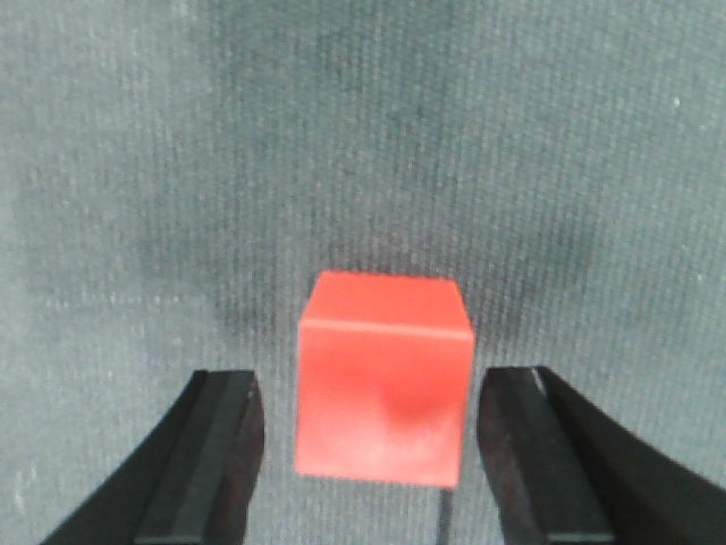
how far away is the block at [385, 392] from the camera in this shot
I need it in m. 0.105 meters.
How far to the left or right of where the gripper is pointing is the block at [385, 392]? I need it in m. Right: 0.004 meters.
